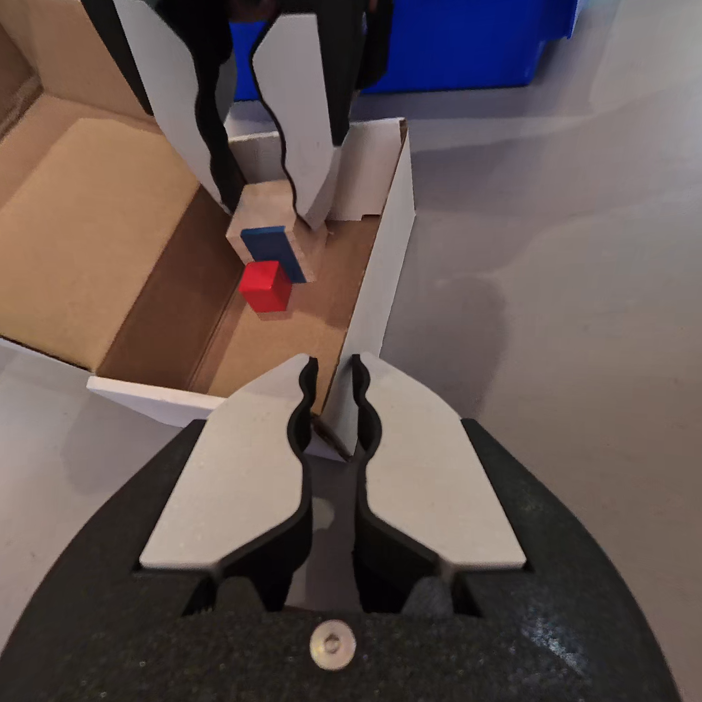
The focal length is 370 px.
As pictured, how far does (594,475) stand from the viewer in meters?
0.14

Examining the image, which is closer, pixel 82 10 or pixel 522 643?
pixel 522 643

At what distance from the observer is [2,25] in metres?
0.19

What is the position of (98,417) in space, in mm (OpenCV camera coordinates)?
(-150, 41, 212)

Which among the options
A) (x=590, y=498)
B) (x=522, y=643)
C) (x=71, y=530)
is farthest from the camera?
(x=71, y=530)

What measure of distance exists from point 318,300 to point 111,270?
102 mm

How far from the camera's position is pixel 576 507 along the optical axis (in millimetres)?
134

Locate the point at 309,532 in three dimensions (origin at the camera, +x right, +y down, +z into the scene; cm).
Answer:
(-0.8, 3.7, 7.1)

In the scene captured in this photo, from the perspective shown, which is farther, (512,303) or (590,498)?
(512,303)

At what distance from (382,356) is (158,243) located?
12.2 centimetres

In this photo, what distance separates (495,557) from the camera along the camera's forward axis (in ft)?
0.20

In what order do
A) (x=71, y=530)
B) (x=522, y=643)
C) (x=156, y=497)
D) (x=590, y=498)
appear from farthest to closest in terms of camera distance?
1. (x=71, y=530)
2. (x=590, y=498)
3. (x=156, y=497)
4. (x=522, y=643)

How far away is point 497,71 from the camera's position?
0.858 ft

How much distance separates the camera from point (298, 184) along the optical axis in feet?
0.58

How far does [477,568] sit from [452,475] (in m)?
0.02

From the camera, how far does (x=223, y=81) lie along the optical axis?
179mm

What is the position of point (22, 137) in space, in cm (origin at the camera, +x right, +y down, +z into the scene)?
(-16.7, -10.6, 19.5)

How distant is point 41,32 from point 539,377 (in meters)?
0.28

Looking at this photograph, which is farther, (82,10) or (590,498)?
(82,10)

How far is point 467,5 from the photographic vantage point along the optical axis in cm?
23.8

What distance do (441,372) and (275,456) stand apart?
4.40 inches

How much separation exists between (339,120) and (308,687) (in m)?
0.17

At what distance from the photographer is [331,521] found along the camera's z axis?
0.496 feet
